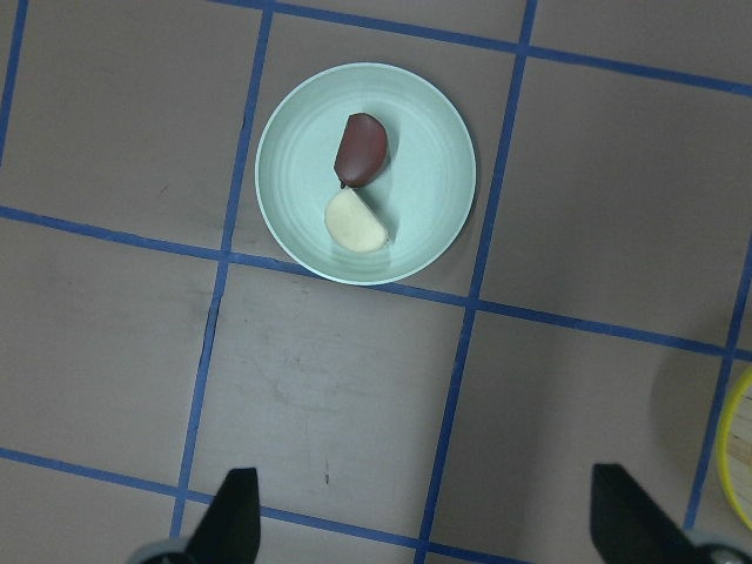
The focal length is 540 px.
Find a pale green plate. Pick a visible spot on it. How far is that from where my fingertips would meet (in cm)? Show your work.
Where the fingertips would meet: at (421, 479), depth: about 16.0 cm
Pale green plate: at (421, 193), depth: about 51.3 cm
Ahead = object depth - fingertip depth = 51.3 - 16.0 = 35.3 cm
Right of the fingertips: about 2.6 cm
Down from the fingertips: about -14.1 cm
Straight-line distance = sqrt(ahead^2 + right^2 + down^2) = sqrt(35.3^2 + 2.6^2 + (-14.1)^2) = 38.1 cm
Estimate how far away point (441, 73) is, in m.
0.510
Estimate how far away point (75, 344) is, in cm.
53.8
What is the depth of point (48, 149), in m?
0.533
